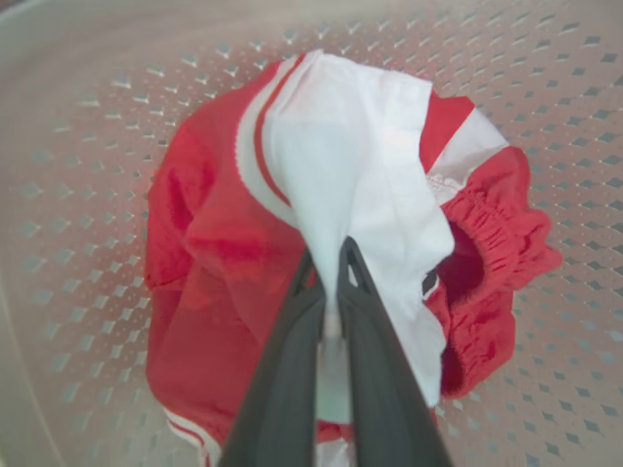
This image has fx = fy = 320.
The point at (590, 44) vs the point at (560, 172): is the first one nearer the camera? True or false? true
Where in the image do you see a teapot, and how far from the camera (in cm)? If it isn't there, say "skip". skip
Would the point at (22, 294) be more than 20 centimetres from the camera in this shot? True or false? false
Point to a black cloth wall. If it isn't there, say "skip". skip
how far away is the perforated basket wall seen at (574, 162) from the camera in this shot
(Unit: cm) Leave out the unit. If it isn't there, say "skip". 17.0
